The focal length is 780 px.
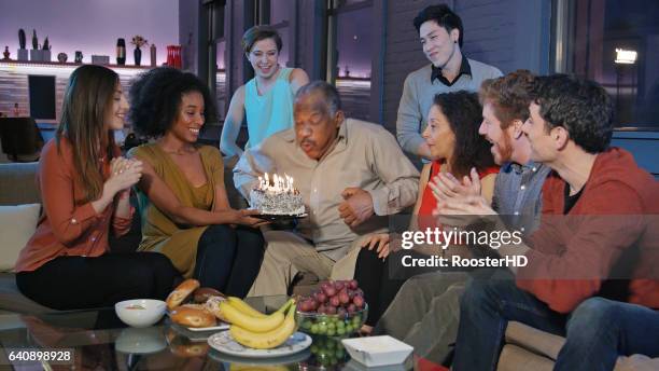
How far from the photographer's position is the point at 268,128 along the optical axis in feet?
15.2

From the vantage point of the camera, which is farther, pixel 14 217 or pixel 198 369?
pixel 14 217

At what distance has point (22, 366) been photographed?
2.09 m

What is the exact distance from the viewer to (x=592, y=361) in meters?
2.04

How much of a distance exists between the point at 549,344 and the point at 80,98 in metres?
1.94

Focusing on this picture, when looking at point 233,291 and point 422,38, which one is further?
point 422,38

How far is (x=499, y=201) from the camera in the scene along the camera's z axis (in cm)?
290

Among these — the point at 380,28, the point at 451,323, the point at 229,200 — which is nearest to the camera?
the point at 451,323

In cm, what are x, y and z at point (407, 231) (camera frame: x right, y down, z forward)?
(32, 19, 325)

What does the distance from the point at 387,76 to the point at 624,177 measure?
388 centimetres

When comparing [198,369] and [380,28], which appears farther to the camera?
[380,28]

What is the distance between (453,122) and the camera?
302 cm

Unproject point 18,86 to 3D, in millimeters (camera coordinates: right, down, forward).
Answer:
(-4001, -1269, 10062)

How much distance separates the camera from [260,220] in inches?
130

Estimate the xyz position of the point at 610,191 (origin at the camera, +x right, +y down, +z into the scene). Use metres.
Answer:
(0.76, 0.02, 2.11)

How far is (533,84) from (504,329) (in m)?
0.83

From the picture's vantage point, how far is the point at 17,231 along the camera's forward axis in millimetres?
3449

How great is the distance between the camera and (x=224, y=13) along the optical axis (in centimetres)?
1022

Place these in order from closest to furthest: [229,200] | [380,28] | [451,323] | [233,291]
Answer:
[451,323]
[233,291]
[229,200]
[380,28]

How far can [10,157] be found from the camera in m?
8.49

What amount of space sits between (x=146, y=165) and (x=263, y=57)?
4.73 ft

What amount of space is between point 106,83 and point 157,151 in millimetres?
497

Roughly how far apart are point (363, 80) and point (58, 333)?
14.5 ft
